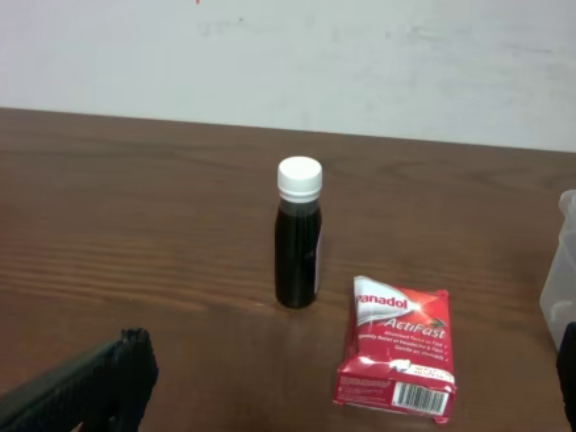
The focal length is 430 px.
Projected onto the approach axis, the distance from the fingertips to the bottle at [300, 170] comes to 18.8 cm.
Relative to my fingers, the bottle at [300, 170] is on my left.
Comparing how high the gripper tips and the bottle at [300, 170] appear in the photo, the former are lower.
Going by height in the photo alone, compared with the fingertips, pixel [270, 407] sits lower.
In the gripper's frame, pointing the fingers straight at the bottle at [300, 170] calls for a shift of 3.0 cm left and 3.6 cm down.
